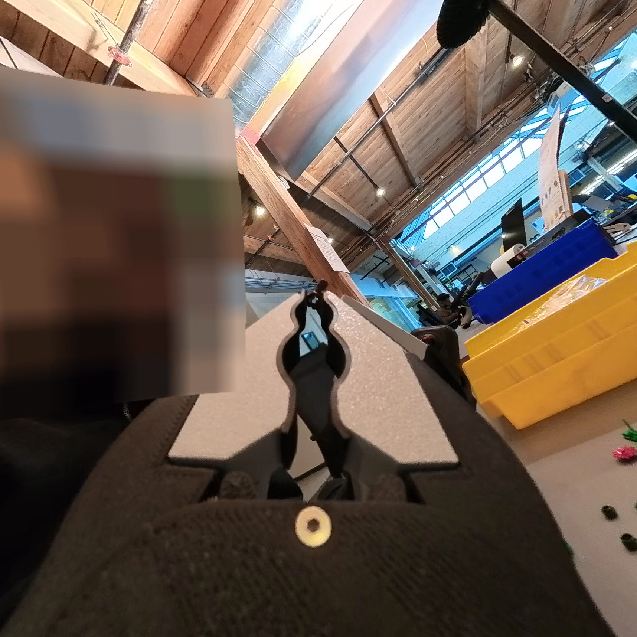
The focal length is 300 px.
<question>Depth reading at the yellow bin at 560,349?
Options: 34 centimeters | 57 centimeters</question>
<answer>34 centimeters</answer>
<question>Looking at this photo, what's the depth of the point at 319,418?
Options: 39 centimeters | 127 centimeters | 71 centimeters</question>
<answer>127 centimeters</answer>
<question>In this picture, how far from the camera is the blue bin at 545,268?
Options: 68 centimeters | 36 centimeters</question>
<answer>68 centimeters</answer>
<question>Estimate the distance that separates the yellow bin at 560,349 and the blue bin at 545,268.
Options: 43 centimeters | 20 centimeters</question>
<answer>43 centimeters</answer>
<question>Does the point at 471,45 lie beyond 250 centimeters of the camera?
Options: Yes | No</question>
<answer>Yes</answer>
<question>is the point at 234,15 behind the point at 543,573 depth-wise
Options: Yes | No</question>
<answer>Yes</answer>
